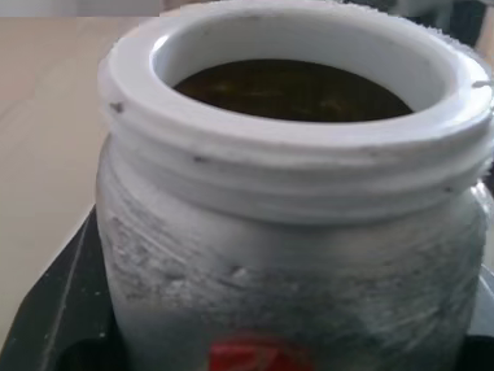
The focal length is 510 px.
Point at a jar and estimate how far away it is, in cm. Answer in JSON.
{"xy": [328, 239], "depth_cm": 5.2}
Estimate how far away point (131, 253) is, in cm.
5.7
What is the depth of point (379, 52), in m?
0.064
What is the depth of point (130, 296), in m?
0.059
